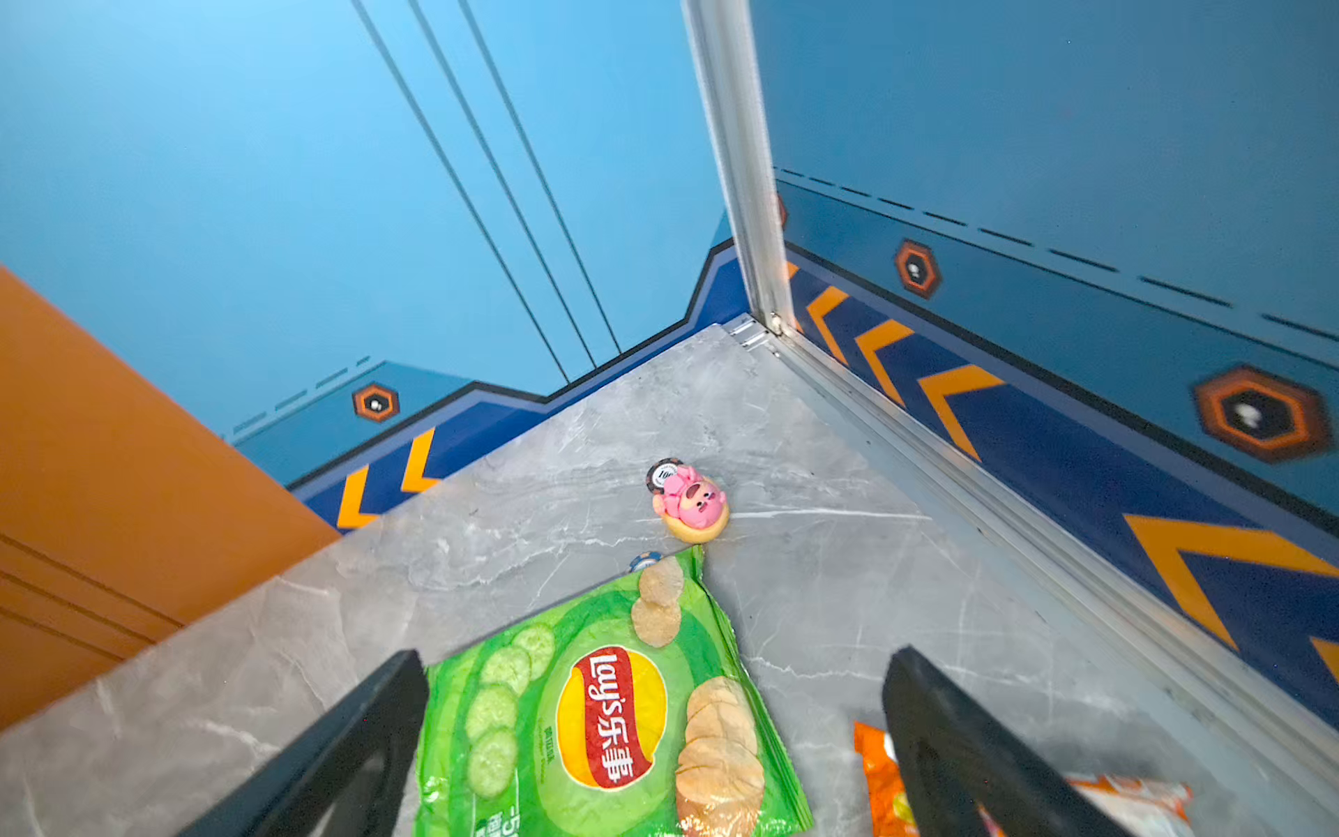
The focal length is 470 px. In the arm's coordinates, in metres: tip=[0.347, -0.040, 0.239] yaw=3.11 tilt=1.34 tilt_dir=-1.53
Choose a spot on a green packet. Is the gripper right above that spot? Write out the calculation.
Green packet: pixel (597, 725)
Where the gripper would land: below the picture
Gap right in the picture ≈ -0.108 m
Gap up in the picture ≈ 0.066 m
Picture right, in the arm's axes = (cos(yaw), sin(yaw)) = (cos(3.11), sin(3.11)) = (-1.000, 0.032)
Picture up, in the arm's axes = (-sin(yaw), cos(yaw)) = (-0.032, -1.000)
Move = gap right × picture right + gap up × picture up = -0.108 × (-1.000, 0.032) + 0.066 × (-0.032, -1.000) = (0.106, -0.069) m
Target = tip + move = (0.347, -0.040) + (0.106, -0.069) = (0.453, -0.109) m
Length of the move = √(0.106² + (-0.069)²) = 0.126 m
Lined up (within 0.02 m)? 0.126 ≥ 0.02, so no
